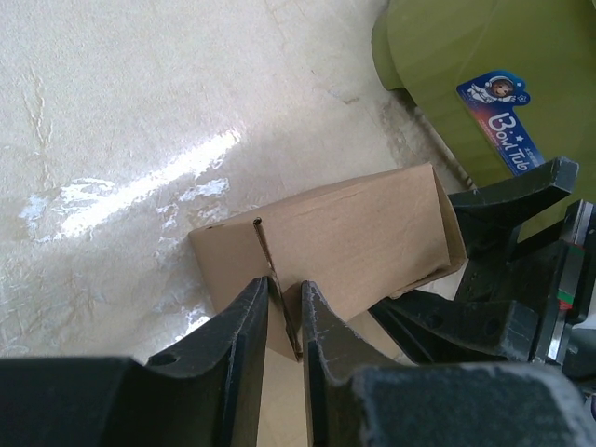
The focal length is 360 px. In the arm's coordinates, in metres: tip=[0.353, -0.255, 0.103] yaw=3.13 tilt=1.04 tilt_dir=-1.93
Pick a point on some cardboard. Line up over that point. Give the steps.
Cardboard: pixel (375, 237)
Spot straight below the gripper: (283, 286)
Gap right in the image ≈ 0.047 m
Gap up in the image ≈ 0.022 m
Image right, in the arm's axes = (cos(yaw), sin(yaw)) = (cos(3.13), sin(3.13)) = (-1.000, 0.012)
Image up, in the arm's axes = (-sin(yaw), cos(yaw)) = (-0.012, -1.000)
Move = gap right · image right + gap up · image up = 0.047 · (-1.000, 0.012) + 0.022 · (-0.012, -1.000) = (-0.047, -0.021) m
New position = tip + move = (0.353, -0.255) + (-0.047, -0.021) = (0.306, -0.276) m
Distance to move = √((-0.047)² + (-0.021)²) = 0.051 m
Lined up before the move (within 0.02 m)? 0.051 ≥ 0.02, so no
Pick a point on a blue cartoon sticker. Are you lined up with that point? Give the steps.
Blue cartoon sticker: pixel (491, 95)
Spot straight below the gripper: (283, 286)
Gap right in the image ≈ 0.171 m
Gap up in the image ≈ 0.128 m
Image right, in the arm's axes = (cos(yaw), sin(yaw)) = (cos(3.13), sin(3.13)) = (-1.000, 0.012)
Image up, in the arm's axes = (-sin(yaw), cos(yaw)) = (-0.012, -1.000)
Move = gap right · image right + gap up · image up = 0.171 · (-1.000, 0.012) + 0.128 · (-0.012, -1.000) = (-0.173, -0.126) m
New position = tip + move = (0.353, -0.255) + (-0.173, -0.126) = (0.180, -0.381) m
Distance to move = √((-0.173)² + (-0.126)²) = 0.214 m
Lined up (within 0.02 m)? 0.214 ≥ 0.02, so no
